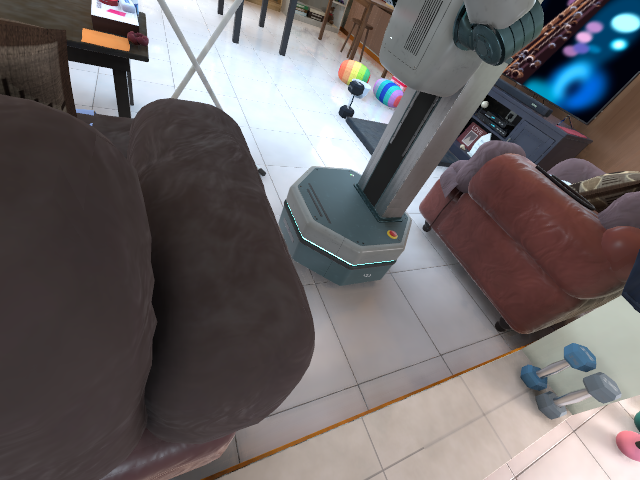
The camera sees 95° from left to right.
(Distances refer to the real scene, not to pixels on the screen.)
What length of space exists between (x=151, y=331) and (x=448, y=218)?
1540 millimetres

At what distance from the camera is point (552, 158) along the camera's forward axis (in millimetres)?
2300

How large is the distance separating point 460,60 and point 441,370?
1.07 metres

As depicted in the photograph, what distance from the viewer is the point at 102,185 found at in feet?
0.71

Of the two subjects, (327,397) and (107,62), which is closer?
(327,397)

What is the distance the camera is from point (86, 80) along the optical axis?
171.9cm

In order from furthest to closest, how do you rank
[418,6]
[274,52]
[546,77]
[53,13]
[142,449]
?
1. [274,52]
2. [546,77]
3. [53,13]
4. [418,6]
5. [142,449]

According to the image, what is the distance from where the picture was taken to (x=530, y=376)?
106.5cm

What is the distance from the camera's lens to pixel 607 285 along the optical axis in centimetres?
102.1

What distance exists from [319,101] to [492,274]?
214.8 cm

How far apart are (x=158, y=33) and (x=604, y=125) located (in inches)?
148.81

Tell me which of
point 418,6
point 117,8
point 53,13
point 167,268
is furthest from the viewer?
point 117,8

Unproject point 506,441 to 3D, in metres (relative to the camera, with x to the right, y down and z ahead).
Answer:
(0.575, 0.622, 0.911)

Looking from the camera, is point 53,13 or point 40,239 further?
point 53,13

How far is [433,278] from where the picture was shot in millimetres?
1548

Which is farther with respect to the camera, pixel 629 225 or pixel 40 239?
pixel 629 225

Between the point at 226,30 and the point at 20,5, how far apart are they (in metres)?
2.59

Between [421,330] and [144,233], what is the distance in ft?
4.07

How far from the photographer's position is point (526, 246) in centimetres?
121.9

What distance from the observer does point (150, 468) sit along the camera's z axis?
48.9cm

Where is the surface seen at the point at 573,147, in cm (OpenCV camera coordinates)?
(196.5, -71.7, 229.0)

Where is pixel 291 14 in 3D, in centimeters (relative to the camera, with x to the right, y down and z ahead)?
(-29.5, -233.3, 305.5)

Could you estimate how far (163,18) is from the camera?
112.50 inches
